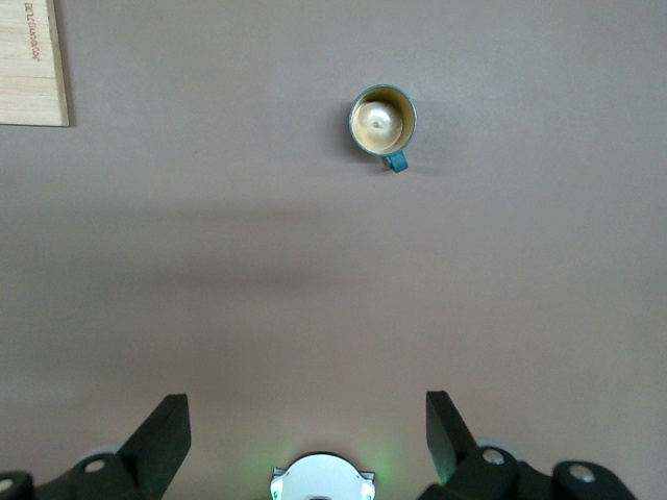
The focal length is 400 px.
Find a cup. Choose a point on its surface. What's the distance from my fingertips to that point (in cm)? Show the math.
Where the fingertips would meet: at (309, 398), depth ≈ 16.4 cm
Cup: at (383, 115), depth ≈ 56.5 cm
Ahead = object depth − fingertip depth = 56.5 − 16.4 = 40.1 cm
Right of the fingertips ≈ 7.7 cm
Down from the fingertips ≈ -25.2 cm
Total distance = √(ahead² + right² + down²) = √(40.1² + 7.7² + (-25.2)²) = 48.0 cm
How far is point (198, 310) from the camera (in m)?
0.660
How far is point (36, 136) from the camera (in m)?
0.595
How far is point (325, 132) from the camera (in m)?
0.578
